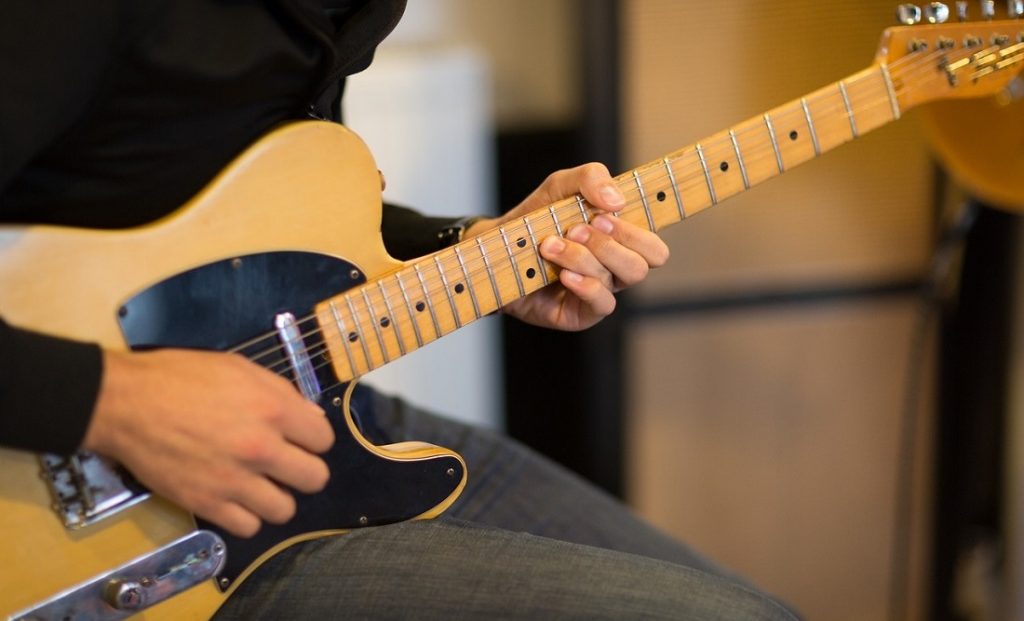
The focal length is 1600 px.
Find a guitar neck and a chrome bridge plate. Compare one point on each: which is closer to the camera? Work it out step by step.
Guitar neck: at (648, 203), depth ≈ 115.4 cm
Chrome bridge plate: at (87, 488), depth ≈ 100.9 cm
Compare the depths: 100.9 < 115.4
Answer: chrome bridge plate
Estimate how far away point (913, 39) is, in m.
1.190
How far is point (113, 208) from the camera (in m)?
1.049
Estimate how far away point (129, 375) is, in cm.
98.2
